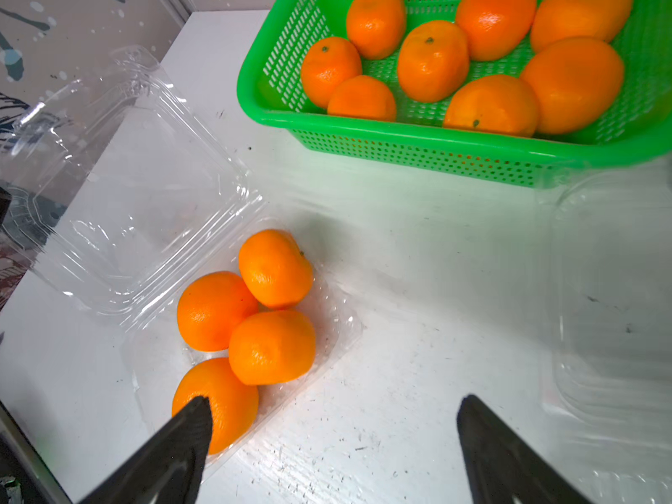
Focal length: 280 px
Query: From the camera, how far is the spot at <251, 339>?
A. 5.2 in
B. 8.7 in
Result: B.
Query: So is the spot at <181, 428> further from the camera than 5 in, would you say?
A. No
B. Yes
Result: A.
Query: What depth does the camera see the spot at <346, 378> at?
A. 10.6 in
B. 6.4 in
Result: A.
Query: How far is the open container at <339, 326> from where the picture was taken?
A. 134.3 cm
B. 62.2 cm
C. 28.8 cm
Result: C.
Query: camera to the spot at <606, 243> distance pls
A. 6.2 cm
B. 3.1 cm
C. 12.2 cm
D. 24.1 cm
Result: D.
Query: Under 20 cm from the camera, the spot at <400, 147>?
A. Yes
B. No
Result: B.
